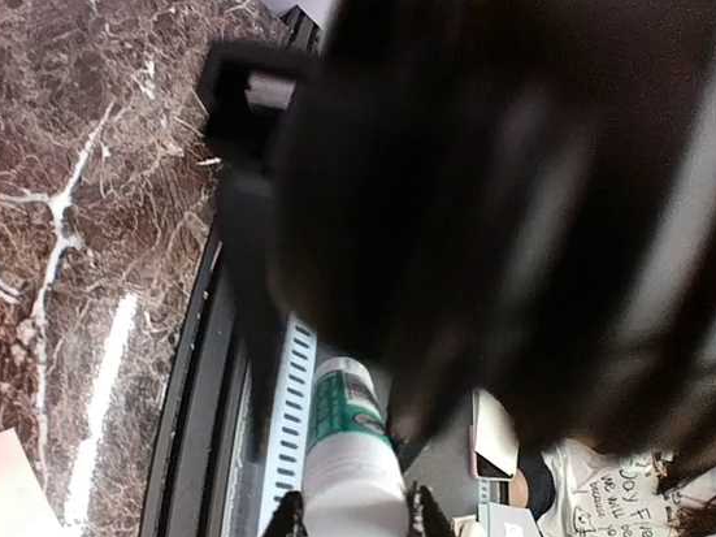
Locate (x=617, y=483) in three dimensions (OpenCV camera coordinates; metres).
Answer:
(0.553, 0.451, 0.760)

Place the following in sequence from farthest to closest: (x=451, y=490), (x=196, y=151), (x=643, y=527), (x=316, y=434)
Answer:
1. (x=643, y=527)
2. (x=451, y=490)
3. (x=196, y=151)
4. (x=316, y=434)

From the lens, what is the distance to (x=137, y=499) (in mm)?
215

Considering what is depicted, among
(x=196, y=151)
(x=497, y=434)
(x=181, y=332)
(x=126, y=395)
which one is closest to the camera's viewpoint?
(x=126, y=395)

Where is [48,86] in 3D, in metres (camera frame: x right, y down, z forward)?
(-0.216, -0.129, 0.243)

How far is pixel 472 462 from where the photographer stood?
1.758 ft

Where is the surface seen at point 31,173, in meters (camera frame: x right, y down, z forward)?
(-0.203, -0.060, 0.222)

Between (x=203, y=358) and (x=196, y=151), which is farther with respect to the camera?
(x=196, y=151)

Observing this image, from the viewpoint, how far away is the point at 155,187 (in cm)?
30.1

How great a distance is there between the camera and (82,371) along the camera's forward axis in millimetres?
218

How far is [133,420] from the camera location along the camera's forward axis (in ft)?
0.77

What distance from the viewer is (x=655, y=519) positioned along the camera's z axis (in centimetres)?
65.2

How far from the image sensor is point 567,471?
0.84 m

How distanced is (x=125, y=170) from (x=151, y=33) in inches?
6.16

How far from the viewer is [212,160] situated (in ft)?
1.17

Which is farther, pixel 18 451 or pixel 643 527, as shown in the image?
pixel 643 527

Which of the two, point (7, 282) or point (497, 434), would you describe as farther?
point (497, 434)

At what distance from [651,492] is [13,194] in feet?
3.48

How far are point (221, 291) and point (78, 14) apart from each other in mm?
263

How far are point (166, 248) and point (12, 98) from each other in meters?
0.16

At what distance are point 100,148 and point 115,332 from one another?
0.13 m

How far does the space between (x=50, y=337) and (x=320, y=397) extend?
18.0 cm

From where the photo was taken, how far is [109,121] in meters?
0.28
